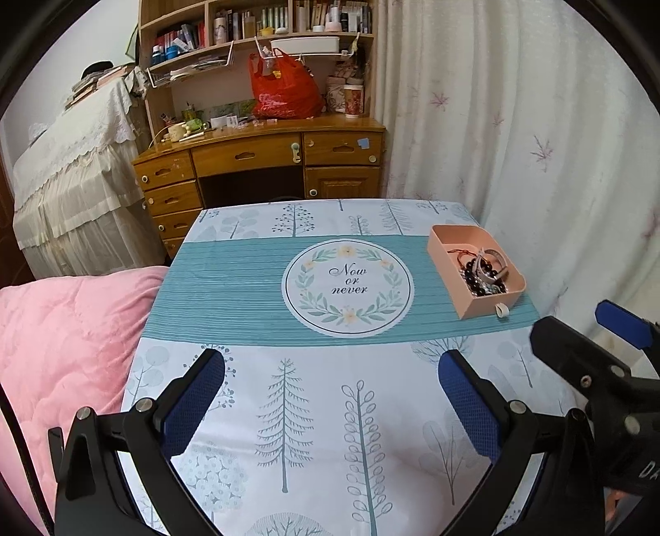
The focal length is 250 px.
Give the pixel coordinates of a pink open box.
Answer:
(446, 248)

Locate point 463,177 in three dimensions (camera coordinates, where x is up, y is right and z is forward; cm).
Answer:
(28.2, 37.1, 58.6)

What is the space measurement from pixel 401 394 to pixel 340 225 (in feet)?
1.121

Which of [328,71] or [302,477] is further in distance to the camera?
[328,71]

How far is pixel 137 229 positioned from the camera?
41.66 inches

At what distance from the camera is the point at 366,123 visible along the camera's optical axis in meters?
0.952

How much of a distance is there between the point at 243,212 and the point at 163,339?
1.110 feet

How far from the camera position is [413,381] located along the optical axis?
0.278m

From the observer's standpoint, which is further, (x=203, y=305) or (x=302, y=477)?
(x=203, y=305)

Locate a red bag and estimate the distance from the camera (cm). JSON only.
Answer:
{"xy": [285, 91], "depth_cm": 85.5}

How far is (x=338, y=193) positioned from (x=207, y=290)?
0.873 metres

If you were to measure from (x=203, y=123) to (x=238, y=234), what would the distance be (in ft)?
3.884

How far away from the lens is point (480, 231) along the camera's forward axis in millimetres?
428

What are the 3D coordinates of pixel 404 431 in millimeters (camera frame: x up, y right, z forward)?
(-168, 84, 236)

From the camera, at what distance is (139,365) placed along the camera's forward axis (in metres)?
0.280

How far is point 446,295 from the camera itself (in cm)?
37.0

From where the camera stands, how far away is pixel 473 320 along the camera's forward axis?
13.19 inches

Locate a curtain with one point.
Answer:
[536,144]

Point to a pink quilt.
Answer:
(62, 330)

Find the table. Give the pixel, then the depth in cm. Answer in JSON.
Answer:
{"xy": [289, 412], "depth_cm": 25.5}

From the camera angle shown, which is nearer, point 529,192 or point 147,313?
point 529,192

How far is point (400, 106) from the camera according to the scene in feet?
2.429

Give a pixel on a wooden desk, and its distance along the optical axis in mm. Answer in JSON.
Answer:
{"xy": [264, 157], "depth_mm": 961}
